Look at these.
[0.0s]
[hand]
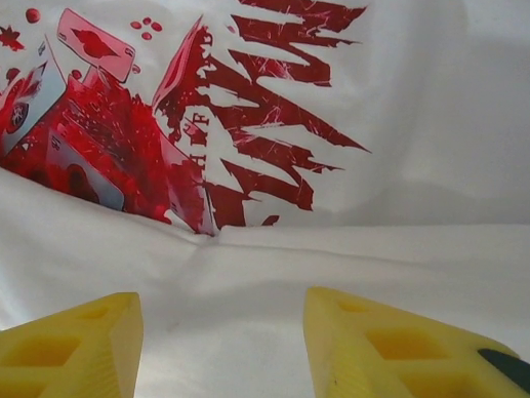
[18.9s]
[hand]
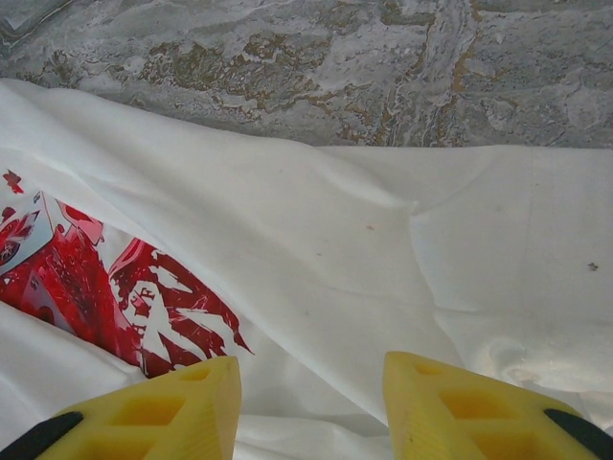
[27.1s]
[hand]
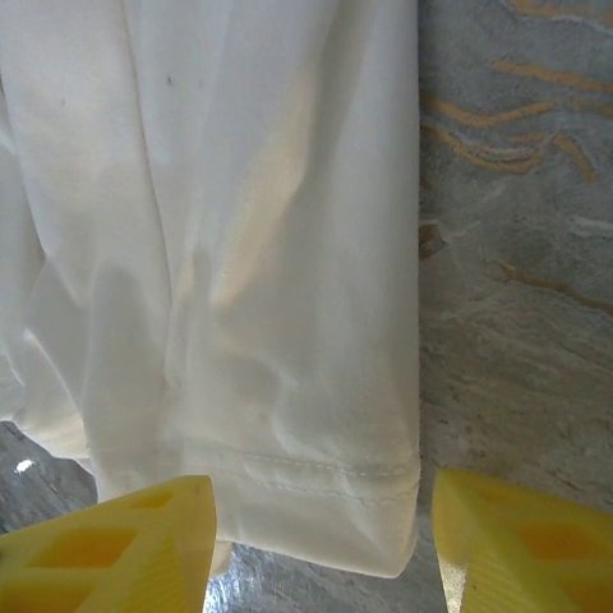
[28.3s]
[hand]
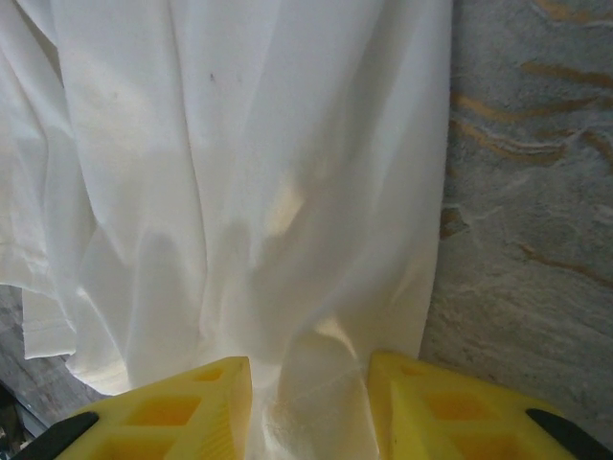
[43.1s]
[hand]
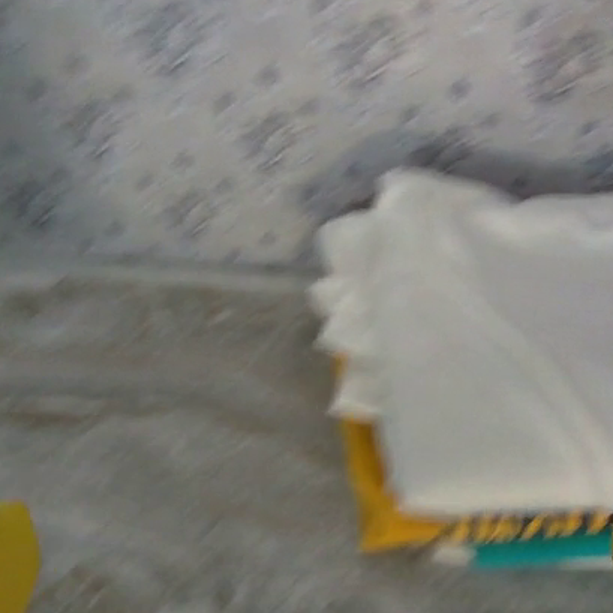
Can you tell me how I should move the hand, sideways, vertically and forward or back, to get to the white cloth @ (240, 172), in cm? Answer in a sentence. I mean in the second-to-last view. Move the gripper 1.7 centimetres left, 4.6 centimetres up and 1.7 centimetres forward.
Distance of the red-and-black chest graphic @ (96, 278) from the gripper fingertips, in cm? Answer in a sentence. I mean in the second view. I estimate 17.7 centimetres.
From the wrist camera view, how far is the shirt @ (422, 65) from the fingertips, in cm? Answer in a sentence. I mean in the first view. I'd put it at 11.4 centimetres.
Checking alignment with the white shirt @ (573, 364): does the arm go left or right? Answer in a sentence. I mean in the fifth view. For the white shirt @ (573, 364), it's right.
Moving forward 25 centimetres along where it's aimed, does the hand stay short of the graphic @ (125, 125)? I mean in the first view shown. No
